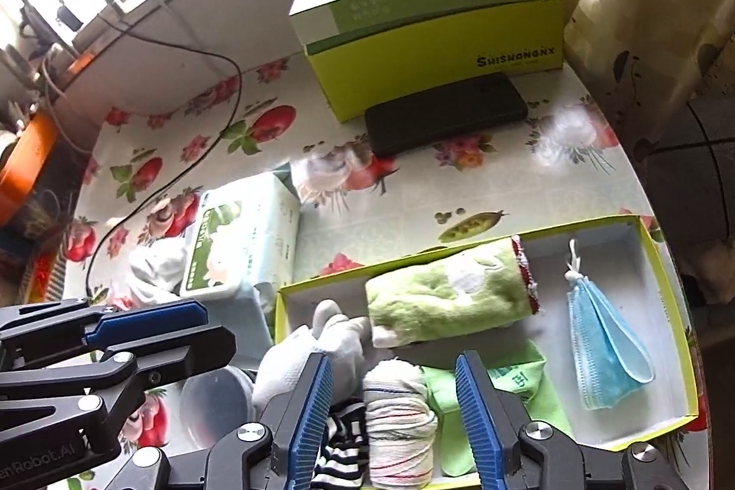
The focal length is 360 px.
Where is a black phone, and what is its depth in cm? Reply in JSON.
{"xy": [462, 108], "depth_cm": 33.8}
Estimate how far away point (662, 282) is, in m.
0.20
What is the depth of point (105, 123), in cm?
46.3
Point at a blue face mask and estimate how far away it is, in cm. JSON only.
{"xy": [613, 363], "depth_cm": 19.3}
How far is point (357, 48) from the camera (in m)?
0.31
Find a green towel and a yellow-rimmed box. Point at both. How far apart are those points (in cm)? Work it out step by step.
Green towel: pixel (478, 289), depth ≈ 22.1 cm
Yellow-rimmed box: pixel (619, 254), depth ≈ 24.3 cm
Offset in the image plane ≈ 12.6 cm
Depth offset = 24.3 - 22.1 = 2.2 cm
Straight-line distance = sqrt(offset in the image plane^2 + depth offset^2) = sqrt(12.6^2 + 2.2^2) = 12.8 cm
